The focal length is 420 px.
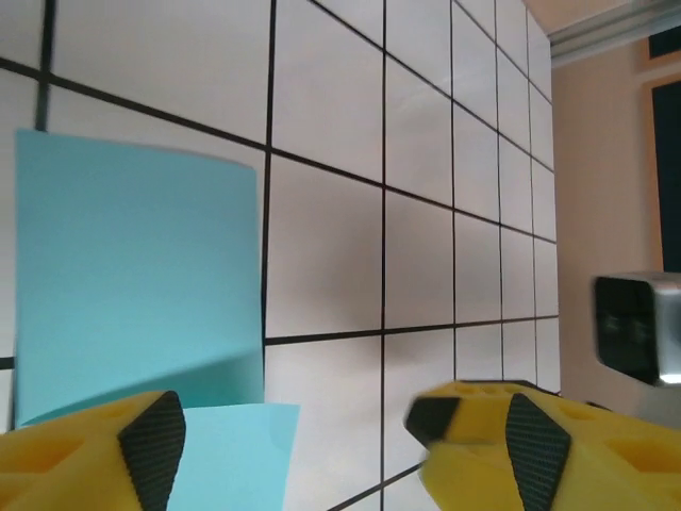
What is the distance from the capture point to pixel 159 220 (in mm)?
177

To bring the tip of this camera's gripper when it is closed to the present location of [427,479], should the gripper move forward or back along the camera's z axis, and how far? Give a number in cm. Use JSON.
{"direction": "forward", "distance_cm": 5.1}

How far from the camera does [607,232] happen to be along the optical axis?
599 mm

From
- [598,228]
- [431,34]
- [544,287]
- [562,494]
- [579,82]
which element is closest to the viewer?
[562,494]

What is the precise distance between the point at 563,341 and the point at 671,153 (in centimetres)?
29.5

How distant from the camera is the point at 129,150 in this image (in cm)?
16.9

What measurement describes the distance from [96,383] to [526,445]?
0.482ft

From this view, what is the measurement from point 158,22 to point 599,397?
66.8cm

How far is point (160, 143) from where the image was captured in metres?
0.18

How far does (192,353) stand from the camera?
7.26 inches

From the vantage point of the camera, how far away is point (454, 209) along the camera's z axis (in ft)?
1.21

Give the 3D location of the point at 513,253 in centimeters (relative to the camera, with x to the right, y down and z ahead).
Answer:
(19.3, -0.5, 46.4)

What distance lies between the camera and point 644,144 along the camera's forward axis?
586 mm

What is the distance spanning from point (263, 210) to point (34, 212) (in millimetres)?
99

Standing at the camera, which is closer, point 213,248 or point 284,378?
point 213,248

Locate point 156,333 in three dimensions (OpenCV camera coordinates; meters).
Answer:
(-0.075, 0.031, 0.174)

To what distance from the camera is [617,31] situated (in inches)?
23.82

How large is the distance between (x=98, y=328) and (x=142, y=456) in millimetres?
91

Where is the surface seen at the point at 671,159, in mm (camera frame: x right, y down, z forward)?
(453, -134, 566)

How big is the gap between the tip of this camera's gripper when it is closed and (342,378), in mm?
164

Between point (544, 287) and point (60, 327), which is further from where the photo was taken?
point (544, 287)

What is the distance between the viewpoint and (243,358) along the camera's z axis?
204mm

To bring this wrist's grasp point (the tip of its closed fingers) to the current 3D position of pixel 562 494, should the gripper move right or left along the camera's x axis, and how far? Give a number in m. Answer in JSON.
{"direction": "right", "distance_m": 0.040}

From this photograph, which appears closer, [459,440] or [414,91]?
[459,440]

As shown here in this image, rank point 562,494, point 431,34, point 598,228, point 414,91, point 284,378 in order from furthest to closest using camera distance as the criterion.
point 598,228 > point 431,34 > point 414,91 > point 284,378 > point 562,494

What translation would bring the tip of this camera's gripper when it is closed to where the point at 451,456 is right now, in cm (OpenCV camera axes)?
(3.7, 3.3, 4.7)

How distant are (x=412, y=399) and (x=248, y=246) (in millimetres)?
175
